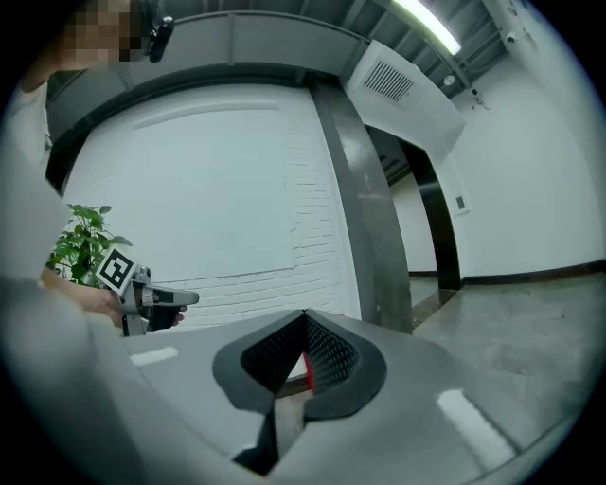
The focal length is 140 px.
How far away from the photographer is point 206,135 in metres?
0.95

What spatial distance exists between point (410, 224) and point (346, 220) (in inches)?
109.03

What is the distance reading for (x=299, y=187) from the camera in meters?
1.10

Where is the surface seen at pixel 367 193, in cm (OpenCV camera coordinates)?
(47.2, -35.7, 99.0)

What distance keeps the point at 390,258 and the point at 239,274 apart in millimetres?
1057

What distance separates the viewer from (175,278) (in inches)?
29.70

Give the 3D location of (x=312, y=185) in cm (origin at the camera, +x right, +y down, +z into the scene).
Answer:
(6.9, -46.6, 113.8)

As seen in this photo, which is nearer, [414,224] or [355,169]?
[355,169]

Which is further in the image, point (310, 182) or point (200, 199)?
point (310, 182)

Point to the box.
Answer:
[308, 370]

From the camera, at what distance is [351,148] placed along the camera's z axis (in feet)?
3.43

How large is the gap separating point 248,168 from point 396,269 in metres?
1.36

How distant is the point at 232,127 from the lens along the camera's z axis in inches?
40.53

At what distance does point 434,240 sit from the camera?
7.082 ft

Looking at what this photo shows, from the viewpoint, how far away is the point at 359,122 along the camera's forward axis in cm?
116.5

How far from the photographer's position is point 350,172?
0.99m

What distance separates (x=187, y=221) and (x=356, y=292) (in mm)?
1347

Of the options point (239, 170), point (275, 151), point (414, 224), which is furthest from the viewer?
point (414, 224)
